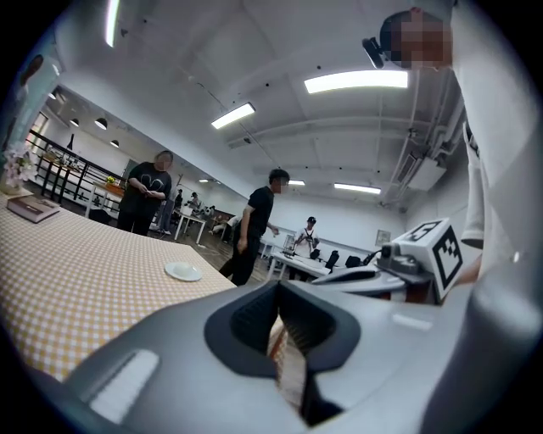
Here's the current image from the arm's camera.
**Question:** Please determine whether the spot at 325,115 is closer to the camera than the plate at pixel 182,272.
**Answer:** no

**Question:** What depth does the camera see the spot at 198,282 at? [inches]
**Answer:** Approximately 16.8 inches.

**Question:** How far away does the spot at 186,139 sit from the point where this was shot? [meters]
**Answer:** 2.800 meters, roughly.

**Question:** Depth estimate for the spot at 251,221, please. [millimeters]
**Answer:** Somewhere near 1353 millimeters.

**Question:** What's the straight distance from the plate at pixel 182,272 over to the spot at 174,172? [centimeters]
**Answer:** I'd say 621.6 centimeters.

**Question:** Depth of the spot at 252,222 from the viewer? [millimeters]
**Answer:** I'd estimate 1348 millimeters.

